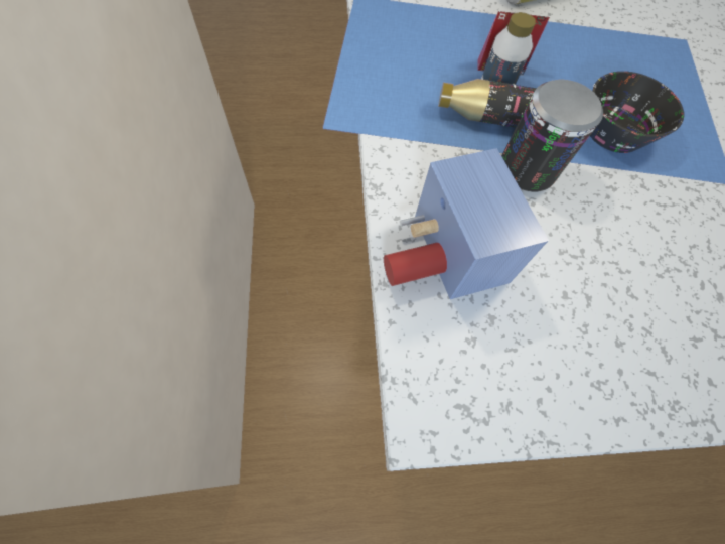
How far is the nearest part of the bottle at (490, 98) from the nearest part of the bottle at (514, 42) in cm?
1.4

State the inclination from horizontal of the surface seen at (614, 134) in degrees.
70

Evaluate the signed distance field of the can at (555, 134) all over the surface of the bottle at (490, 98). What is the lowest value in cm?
1.9

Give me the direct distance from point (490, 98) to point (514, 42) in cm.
7.3

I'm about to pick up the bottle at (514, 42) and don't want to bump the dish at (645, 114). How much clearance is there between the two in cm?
9.1

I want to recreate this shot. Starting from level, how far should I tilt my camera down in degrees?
64

